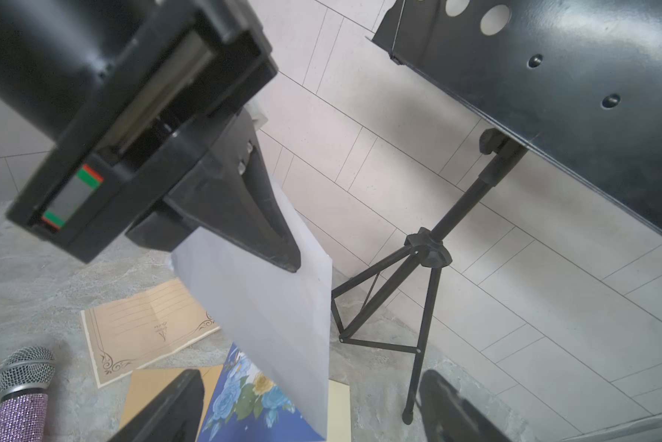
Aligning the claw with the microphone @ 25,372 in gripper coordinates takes 32.8 cm to the left and 17.2 cm down.
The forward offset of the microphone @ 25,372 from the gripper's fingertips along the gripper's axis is 13.0 cm.
